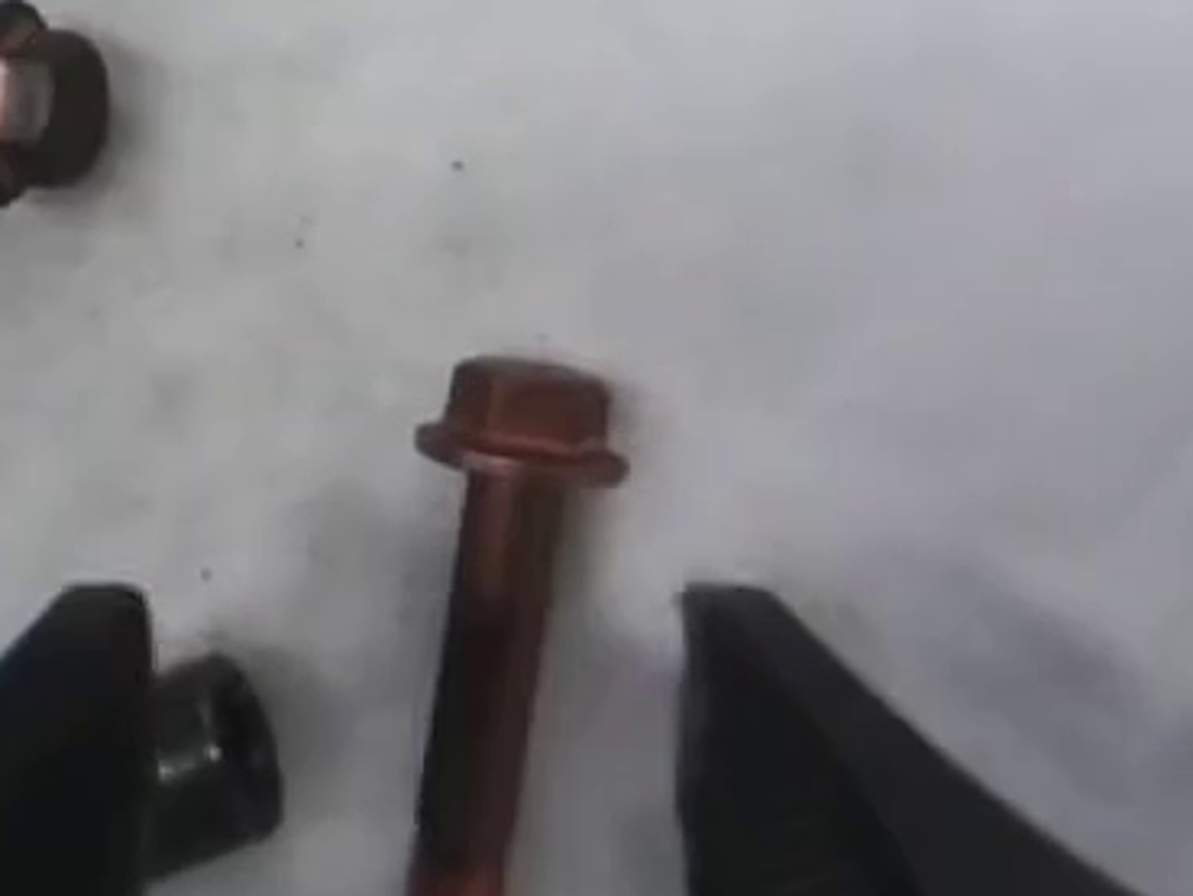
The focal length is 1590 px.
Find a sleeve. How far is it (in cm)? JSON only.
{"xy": [205, 758], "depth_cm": 15.1}
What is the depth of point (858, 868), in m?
0.09
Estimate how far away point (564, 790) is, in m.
0.16
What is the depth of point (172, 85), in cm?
17.0
